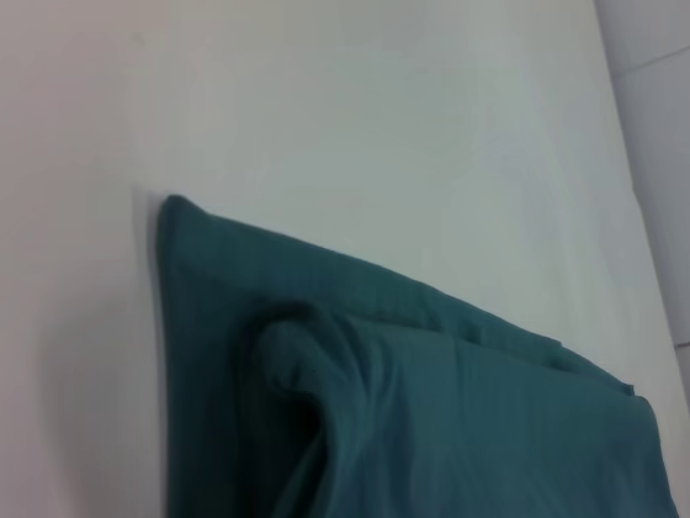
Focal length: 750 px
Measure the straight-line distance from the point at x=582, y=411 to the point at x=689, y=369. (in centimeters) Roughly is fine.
about 53cm

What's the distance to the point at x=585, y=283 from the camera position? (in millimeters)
about 631mm

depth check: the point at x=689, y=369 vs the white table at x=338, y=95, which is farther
the point at x=689, y=369

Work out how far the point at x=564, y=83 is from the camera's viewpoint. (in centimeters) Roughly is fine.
about 78cm

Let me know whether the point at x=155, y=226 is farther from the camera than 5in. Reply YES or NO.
YES

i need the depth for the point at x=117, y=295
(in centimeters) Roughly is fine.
about 21cm

